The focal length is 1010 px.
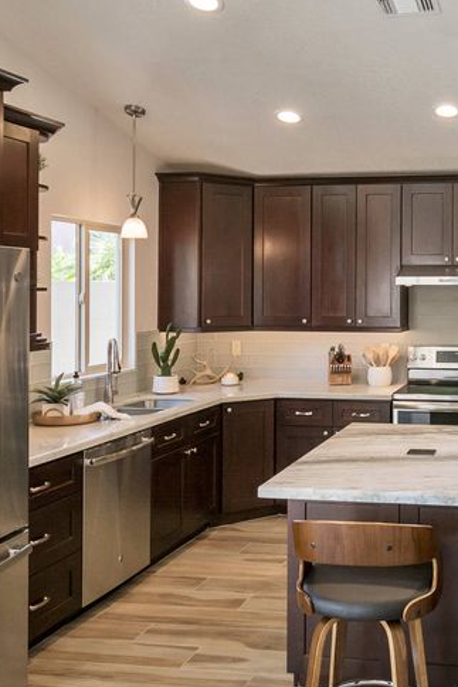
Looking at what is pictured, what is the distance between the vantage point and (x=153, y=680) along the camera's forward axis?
409cm

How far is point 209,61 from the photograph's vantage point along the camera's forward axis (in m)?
5.56

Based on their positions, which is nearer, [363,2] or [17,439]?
[17,439]

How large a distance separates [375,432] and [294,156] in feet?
9.40

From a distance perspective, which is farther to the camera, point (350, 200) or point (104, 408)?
point (350, 200)

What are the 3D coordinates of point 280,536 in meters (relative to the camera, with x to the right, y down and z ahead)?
(0.34, 1.27, 6.65)

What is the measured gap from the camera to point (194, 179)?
732 cm

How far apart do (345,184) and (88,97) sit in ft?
7.05

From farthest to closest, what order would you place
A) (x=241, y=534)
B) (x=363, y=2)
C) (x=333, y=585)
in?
(x=241, y=534) → (x=363, y=2) → (x=333, y=585)

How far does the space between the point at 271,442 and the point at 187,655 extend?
9.51ft

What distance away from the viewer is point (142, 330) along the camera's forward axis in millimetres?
7075

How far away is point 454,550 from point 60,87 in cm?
363

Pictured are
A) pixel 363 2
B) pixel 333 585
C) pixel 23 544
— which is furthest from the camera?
pixel 363 2

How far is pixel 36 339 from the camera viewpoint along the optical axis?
497 centimetres

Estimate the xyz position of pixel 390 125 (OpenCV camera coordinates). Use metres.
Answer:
(1.03, -1.39, 6.41)

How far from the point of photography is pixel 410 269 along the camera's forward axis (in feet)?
23.7

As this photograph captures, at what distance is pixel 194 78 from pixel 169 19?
0.85 meters

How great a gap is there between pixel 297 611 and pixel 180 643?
867 millimetres

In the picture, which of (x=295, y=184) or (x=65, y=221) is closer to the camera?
(x=65, y=221)

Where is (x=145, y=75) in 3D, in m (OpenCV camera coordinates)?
(-0.48, -1.54, 5.82)

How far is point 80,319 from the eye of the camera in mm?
6267

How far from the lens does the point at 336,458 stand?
163 inches

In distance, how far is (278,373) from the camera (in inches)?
312
